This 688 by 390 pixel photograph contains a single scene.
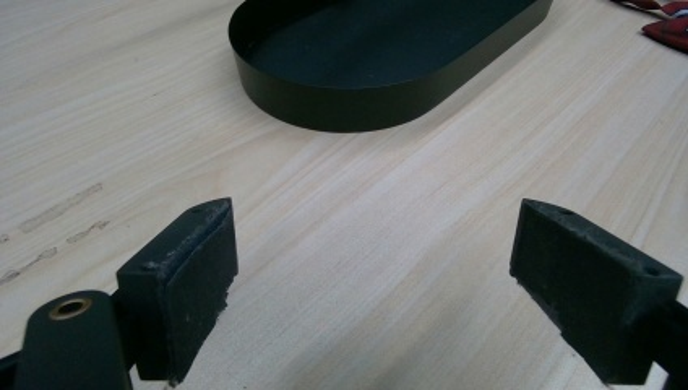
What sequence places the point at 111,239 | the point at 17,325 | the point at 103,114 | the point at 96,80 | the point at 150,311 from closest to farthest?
the point at 150,311 → the point at 17,325 → the point at 111,239 → the point at 103,114 → the point at 96,80

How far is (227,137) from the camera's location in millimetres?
211

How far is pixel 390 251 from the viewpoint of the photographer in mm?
163

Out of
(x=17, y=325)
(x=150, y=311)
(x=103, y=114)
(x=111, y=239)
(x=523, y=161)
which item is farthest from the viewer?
(x=103, y=114)

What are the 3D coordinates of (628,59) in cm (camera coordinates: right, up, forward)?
(20.5, 9.8, 25.2)

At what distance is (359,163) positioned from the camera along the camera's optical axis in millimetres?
196

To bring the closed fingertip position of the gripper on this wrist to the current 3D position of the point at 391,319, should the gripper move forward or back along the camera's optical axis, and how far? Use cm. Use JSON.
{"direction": "forward", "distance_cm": 3.1}

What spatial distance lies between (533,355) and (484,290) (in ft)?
0.10

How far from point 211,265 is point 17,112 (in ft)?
0.81

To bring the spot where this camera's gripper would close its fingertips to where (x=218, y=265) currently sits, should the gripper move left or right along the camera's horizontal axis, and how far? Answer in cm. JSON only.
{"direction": "left", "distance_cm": 3.9}

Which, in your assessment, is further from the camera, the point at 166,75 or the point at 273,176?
the point at 166,75

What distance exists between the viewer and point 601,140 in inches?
7.98

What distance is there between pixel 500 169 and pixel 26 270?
9.37 inches

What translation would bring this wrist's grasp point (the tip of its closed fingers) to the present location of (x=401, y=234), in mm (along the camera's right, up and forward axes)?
(18, -11, 55)

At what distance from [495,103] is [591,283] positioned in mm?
176

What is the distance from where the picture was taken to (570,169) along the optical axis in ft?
0.62

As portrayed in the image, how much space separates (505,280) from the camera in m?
0.15

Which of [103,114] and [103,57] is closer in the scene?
[103,114]

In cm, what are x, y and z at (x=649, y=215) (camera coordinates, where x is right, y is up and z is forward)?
(15.0, -1.0, 17.1)

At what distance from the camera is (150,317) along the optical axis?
2.46 inches

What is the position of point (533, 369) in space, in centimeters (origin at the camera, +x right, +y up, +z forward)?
(7.1, -6.6, 13.2)

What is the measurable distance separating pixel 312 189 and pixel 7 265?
146 mm

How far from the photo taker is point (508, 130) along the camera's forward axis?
209 millimetres

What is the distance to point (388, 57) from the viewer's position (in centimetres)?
25.3

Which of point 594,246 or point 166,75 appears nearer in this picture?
point 594,246

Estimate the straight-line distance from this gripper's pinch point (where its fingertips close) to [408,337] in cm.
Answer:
5.8

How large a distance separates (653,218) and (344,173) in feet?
0.50
